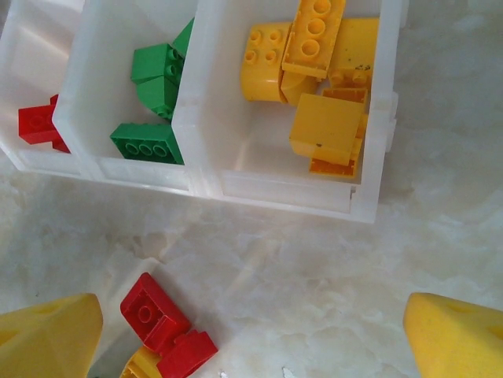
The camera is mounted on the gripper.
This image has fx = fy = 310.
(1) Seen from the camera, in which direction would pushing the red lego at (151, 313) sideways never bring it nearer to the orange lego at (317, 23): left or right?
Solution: left
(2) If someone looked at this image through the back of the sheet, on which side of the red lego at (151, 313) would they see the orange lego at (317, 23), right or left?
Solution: left
